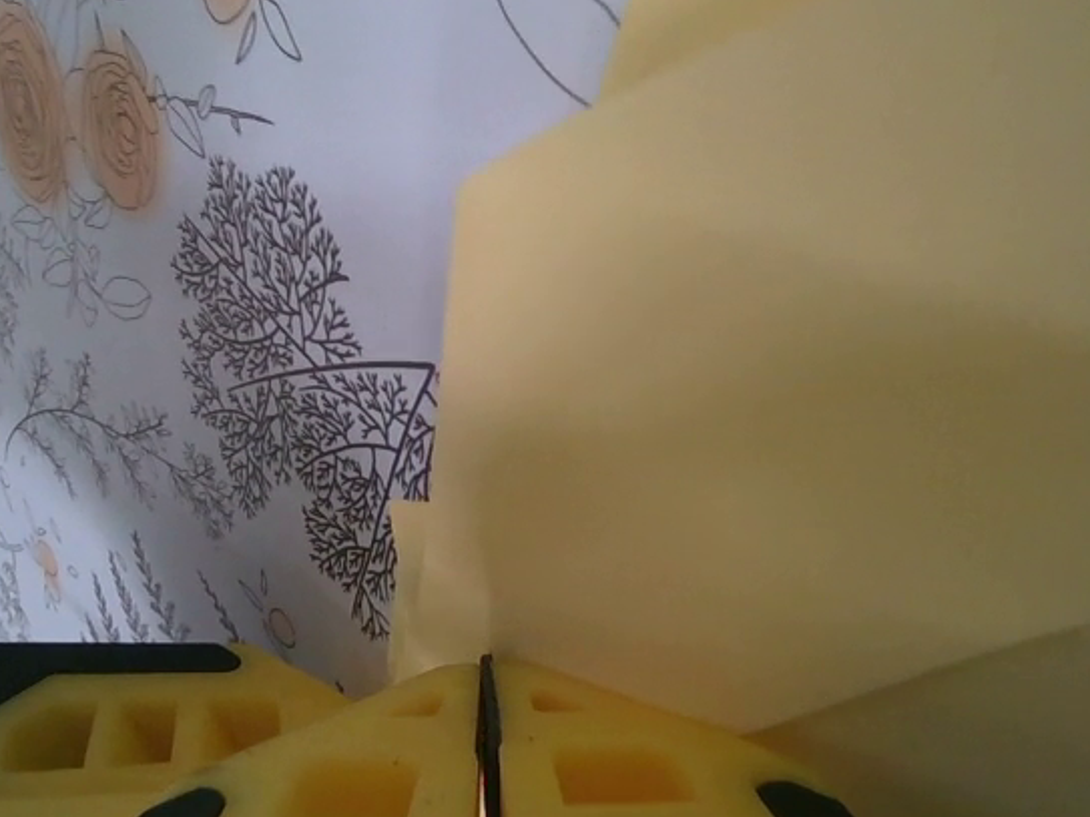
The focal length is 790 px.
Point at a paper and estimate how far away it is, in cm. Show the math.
Position in the image: (777, 404)
Endpoints: (768, 29), (768, 723)
Apparent size = 723 - 29 = 694 px
Real size ≈ 5.8 cm
Depth = focal length × real size / apparent size = 790 × 5.8 / 694 = 6.6 cm
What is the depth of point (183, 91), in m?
0.116
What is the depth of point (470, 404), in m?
0.086
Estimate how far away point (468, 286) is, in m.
0.084
